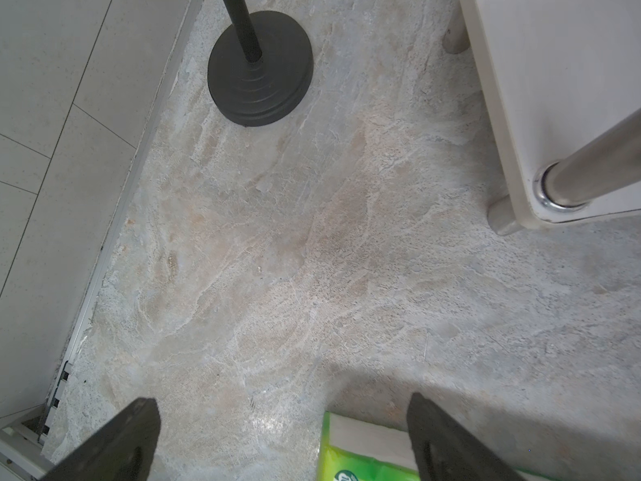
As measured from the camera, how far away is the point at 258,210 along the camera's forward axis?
0.865 ft

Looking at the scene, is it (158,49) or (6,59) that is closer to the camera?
(6,59)

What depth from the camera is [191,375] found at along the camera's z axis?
24.1 centimetres

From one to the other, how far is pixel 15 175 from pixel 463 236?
40.5 cm

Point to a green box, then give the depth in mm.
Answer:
(361, 458), 167 mm

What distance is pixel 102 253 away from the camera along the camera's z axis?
290 millimetres

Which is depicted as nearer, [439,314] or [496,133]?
[496,133]

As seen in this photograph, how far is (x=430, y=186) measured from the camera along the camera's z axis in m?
0.254

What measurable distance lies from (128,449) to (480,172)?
28.4 cm

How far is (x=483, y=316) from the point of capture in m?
0.233

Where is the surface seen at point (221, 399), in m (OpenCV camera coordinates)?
(-0.092, 0.136, 0.235)

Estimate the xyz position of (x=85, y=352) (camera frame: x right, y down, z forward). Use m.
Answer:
(-0.247, 0.110, 0.252)

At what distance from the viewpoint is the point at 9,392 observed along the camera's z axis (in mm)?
249

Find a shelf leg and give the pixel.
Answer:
(564, 178)

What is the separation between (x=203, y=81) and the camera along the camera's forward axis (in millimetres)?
295

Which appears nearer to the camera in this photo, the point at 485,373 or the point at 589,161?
the point at 589,161

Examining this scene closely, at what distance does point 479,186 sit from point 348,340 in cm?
16.4

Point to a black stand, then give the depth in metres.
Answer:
[259, 68], 0.268 metres

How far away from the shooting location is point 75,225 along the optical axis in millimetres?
275

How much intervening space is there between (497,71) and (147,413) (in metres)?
0.257
